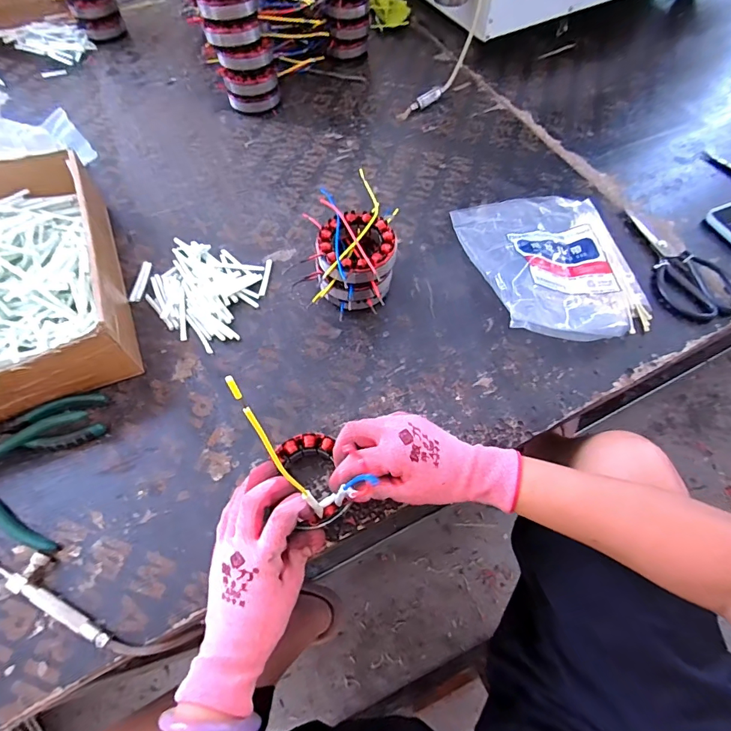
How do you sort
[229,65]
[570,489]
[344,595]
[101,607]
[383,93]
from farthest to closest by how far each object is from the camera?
[344,595], [383,93], [229,65], [101,607], [570,489]

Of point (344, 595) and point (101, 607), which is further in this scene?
point (344, 595)

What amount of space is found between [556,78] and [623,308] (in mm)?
547

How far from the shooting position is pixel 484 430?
17.58 inches

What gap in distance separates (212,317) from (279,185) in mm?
261

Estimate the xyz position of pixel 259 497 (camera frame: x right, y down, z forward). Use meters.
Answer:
(-0.089, 0.111, 0.358)

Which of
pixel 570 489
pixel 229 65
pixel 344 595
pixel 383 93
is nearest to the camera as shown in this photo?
pixel 570 489

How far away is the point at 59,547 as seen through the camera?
0.392 metres

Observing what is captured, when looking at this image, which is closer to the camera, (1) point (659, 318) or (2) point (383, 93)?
(1) point (659, 318)

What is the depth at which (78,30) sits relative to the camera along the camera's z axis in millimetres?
824

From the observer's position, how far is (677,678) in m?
0.339

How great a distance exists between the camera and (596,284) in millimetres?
509

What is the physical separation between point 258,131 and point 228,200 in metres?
0.173

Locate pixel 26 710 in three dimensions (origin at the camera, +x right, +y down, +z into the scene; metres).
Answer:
(-0.265, 0.269, 0.339)

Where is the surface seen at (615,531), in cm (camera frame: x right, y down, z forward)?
(19.2, 12.7, 32.0)

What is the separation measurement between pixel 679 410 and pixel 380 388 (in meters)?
0.935

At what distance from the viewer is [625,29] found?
848mm

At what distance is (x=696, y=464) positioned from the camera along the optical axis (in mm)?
969

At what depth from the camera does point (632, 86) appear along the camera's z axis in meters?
0.764

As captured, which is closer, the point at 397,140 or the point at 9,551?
the point at 9,551

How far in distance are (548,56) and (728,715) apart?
1.030m

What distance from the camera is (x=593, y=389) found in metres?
0.465

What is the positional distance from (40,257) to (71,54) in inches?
22.44
